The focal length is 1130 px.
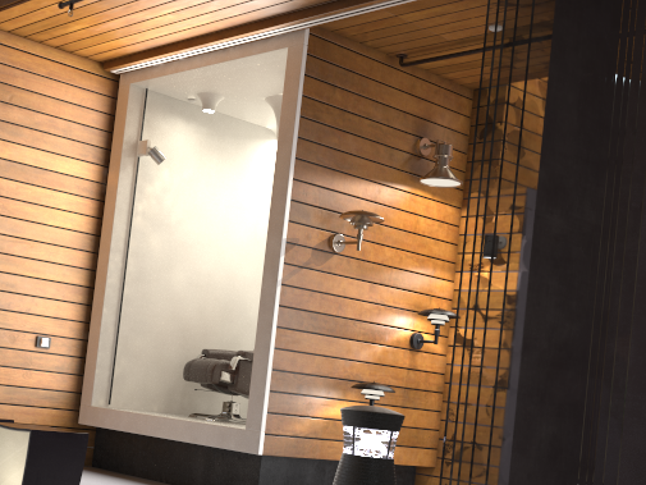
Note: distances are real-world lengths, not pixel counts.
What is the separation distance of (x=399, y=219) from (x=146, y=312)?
213cm

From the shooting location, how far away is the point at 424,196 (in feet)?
26.5

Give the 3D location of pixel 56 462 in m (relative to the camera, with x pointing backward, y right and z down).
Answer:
(-5.51, -1.33, 1.10)

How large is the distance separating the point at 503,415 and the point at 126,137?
4766 mm

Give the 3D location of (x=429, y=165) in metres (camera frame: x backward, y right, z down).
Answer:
(-8.13, 0.74, -0.53)

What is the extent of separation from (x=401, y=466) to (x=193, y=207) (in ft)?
8.55

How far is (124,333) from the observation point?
27.8ft

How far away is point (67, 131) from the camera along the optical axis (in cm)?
837

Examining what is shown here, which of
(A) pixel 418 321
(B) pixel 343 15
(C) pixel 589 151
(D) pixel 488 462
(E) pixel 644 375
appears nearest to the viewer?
(D) pixel 488 462

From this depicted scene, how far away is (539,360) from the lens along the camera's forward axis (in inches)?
187

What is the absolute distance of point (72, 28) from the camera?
7845 millimetres

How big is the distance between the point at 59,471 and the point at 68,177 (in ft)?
10.9

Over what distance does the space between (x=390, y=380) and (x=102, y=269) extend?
2.33 m

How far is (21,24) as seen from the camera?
785 cm

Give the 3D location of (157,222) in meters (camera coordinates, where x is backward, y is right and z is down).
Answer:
(-8.73, -1.28, -0.16)

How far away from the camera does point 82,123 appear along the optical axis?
8.47 meters

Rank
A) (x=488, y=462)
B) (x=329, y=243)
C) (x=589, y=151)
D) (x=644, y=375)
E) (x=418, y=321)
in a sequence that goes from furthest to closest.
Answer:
(x=418, y=321)
(x=329, y=243)
(x=644, y=375)
(x=589, y=151)
(x=488, y=462)

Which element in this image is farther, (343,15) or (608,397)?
(343,15)

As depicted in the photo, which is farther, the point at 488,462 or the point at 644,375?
the point at 644,375

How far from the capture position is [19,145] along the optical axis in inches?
318

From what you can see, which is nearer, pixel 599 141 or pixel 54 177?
pixel 599 141

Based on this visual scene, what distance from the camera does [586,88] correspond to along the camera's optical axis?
198 inches

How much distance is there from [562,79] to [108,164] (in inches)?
180
